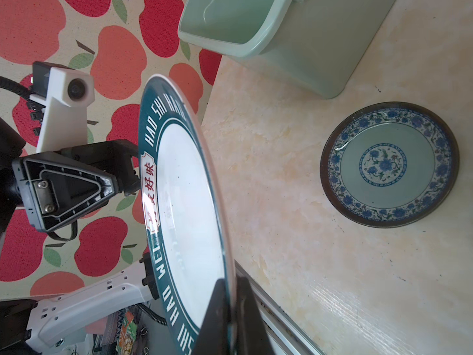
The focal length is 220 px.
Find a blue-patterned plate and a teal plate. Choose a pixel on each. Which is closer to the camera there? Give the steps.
Blue-patterned plate: pixel (390, 155), depth: about 28.2 cm
Teal plate: pixel (185, 218), depth: about 17.2 cm
Depths: 17.2 < 28.2
Closer to the camera: teal plate
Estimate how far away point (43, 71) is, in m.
0.207
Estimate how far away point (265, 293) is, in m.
0.391
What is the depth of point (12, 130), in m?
0.247
